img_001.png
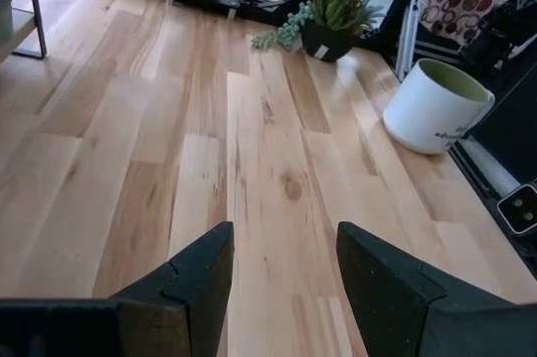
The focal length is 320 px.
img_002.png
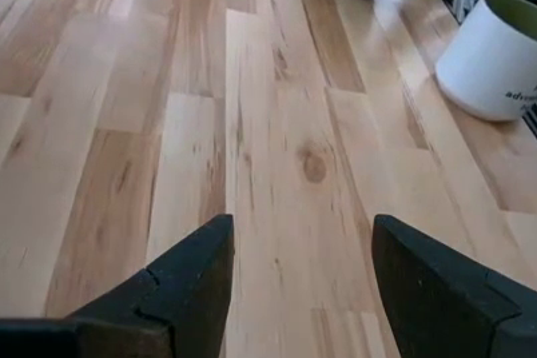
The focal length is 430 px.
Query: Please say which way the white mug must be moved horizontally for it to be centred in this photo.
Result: Left
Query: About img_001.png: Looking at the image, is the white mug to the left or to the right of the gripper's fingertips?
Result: Right
